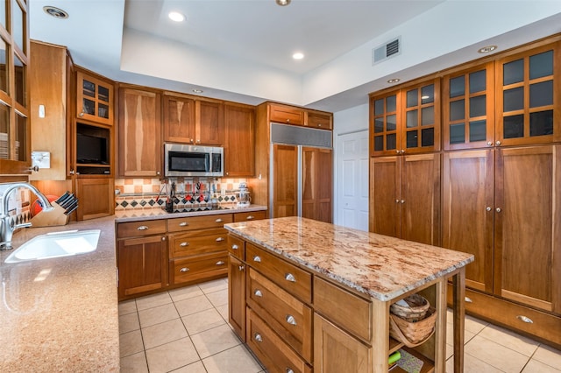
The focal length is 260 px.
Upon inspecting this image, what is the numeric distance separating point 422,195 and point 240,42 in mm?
2720

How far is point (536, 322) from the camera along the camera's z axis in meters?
2.15

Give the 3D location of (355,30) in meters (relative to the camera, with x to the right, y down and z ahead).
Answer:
(0.80, -1.67, 2.78)

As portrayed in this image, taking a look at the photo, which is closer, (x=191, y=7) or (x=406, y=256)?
(x=406, y=256)

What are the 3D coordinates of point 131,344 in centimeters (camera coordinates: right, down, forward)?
(-122, 130, 214)

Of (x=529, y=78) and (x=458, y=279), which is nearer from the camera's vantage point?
(x=458, y=279)

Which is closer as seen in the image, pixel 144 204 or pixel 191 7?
pixel 191 7

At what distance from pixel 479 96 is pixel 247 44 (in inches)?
98.4

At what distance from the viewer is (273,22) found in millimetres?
2627

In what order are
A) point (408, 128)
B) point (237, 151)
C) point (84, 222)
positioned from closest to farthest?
point (84, 222) → point (408, 128) → point (237, 151)

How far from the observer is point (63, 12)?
6.13 ft

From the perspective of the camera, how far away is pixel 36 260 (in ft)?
4.60

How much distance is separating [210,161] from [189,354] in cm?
236

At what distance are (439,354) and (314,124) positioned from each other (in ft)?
11.5

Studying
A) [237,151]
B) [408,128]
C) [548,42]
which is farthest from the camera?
[237,151]

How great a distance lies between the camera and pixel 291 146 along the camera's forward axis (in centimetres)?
400

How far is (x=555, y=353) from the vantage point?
2.03m

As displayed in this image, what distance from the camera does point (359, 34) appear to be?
2.87m

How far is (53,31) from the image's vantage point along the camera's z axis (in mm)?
2084

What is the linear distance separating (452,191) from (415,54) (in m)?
1.43

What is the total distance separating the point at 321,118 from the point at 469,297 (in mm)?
3085

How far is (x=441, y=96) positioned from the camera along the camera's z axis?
2752 millimetres

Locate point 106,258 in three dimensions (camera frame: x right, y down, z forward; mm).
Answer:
(-959, 398, 1438)
